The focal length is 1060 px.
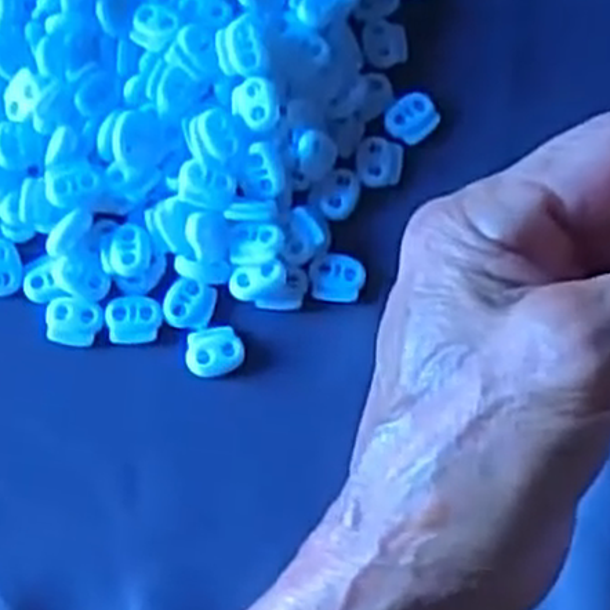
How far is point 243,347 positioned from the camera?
40.8cm

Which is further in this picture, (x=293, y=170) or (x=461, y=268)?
(x=293, y=170)

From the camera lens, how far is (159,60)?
0.419 m

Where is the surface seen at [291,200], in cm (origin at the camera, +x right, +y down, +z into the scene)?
(-0.6, -4.1, 42.0)

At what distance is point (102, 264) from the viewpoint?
406mm

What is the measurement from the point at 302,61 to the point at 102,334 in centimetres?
13.5

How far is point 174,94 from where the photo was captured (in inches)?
16.38

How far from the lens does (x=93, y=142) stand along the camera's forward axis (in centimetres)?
41.2

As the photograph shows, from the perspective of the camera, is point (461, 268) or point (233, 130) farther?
point (233, 130)

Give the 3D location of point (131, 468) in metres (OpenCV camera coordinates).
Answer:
(-0.065, 0.061, 0.390)

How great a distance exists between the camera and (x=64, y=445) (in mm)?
393

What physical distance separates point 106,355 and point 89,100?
0.330 feet

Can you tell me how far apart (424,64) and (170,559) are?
0.755 ft

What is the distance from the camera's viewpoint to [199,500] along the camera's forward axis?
390 millimetres

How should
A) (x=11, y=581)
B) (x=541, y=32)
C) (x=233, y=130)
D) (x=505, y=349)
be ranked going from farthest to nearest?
(x=541, y=32) > (x=233, y=130) > (x=11, y=581) > (x=505, y=349)

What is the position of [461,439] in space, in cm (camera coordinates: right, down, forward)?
(3.0, 2.6, 20.5)

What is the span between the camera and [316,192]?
1.403 feet

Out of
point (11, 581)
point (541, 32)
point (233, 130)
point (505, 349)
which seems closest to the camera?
point (505, 349)

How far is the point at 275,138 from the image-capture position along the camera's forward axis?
1.365ft

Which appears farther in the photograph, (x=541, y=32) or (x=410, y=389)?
(x=541, y=32)

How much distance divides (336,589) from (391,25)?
0.299 meters

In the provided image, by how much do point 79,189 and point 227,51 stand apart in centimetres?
7.8

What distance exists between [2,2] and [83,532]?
21.6 centimetres
